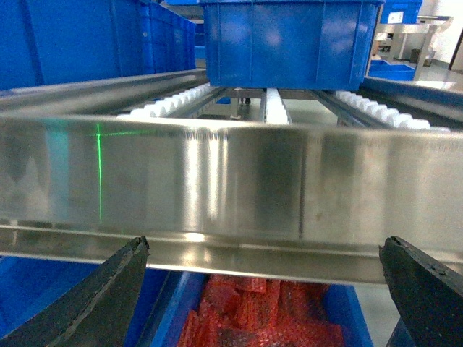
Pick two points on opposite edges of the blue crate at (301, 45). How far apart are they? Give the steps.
Actual span ~ 33.9 cm
Opposite edges: (205, 45), (371, 45)
Span in pixels = 371 - 205 = 166 px
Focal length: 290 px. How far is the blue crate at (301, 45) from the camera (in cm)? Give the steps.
Distance = focal length * actual span / span in pixels = 290 * 33.9 / 166 = 59.2 cm
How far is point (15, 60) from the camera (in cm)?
32.3
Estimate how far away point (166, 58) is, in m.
0.760
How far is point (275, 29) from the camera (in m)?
0.579
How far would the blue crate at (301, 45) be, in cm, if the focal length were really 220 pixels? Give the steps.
Distance = focal length * actual span / span in pixels = 220 * 33.9 / 166 = 44.9 cm
